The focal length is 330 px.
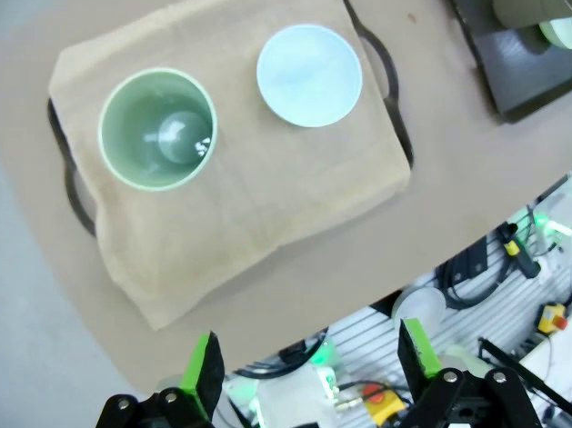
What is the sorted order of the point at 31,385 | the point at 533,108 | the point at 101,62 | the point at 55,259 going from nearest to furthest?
the point at 101,62 < the point at 55,259 < the point at 533,108 < the point at 31,385

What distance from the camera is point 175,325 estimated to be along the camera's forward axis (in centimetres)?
41.6

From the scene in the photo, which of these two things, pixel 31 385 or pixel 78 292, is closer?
pixel 78 292

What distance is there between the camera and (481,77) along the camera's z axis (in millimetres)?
424

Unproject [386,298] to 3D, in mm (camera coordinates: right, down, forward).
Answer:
(196, 165, 613)

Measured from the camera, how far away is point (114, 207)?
1.168 ft

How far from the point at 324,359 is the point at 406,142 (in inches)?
17.63

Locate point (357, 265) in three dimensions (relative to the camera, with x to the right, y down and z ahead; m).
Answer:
(0.099, 0.071, 0.444)

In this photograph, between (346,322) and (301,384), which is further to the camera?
(346,322)

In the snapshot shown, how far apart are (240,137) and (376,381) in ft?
2.012

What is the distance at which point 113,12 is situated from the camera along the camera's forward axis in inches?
12.71

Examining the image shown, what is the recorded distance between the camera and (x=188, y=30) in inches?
13.15

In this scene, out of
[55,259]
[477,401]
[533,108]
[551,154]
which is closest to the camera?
[477,401]

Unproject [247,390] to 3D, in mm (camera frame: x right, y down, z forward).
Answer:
(-77, 354, 597)

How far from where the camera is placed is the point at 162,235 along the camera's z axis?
38.1 centimetres

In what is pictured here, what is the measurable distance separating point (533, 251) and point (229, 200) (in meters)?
0.774

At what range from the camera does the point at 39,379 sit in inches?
31.53

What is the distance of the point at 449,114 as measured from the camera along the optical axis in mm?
425

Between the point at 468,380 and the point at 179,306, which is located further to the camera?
the point at 179,306

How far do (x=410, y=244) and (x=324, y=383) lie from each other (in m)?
0.327

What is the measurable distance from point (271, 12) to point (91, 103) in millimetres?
240

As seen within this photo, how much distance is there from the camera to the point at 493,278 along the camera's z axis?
680 mm

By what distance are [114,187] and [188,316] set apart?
0.638 ft
